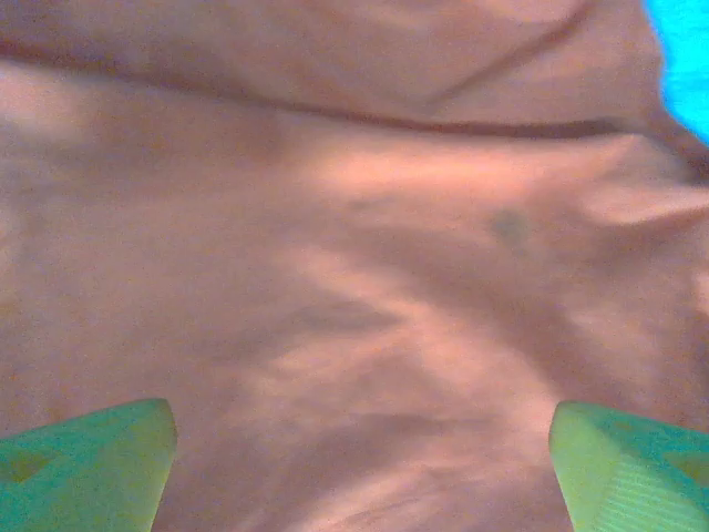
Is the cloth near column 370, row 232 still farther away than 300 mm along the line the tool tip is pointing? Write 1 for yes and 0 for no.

0

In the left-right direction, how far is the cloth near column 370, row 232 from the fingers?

right by 5 mm

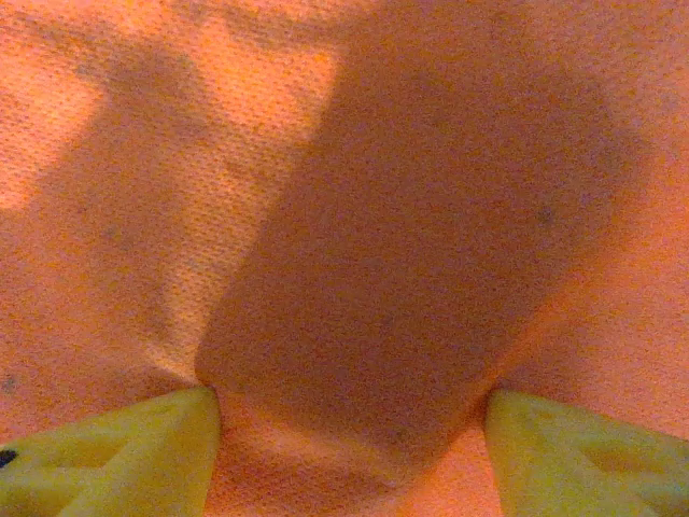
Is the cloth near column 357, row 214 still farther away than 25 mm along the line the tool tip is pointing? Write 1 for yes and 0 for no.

0

